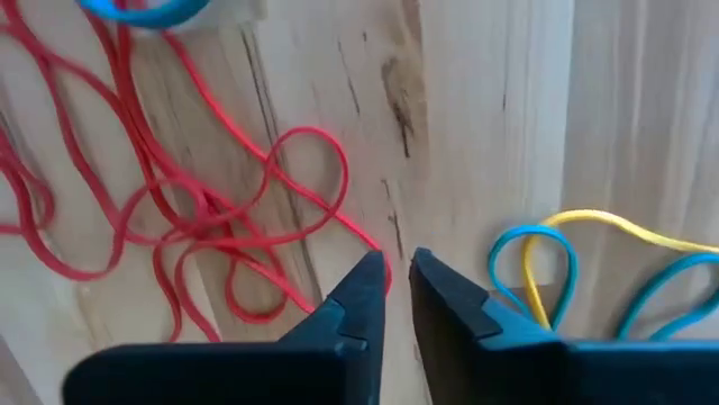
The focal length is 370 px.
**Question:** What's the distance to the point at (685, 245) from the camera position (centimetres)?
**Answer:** About 12.5 centimetres.

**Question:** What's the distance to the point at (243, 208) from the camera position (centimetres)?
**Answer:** About 12.3 centimetres.

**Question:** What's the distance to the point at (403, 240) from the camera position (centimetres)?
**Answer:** About 12.7 centimetres.

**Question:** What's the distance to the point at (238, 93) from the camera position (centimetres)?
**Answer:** About 11.0 centimetres.

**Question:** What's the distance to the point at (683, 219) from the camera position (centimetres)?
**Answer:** About 12.3 centimetres.

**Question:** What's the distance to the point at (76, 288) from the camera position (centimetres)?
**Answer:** About 13.5 centimetres.

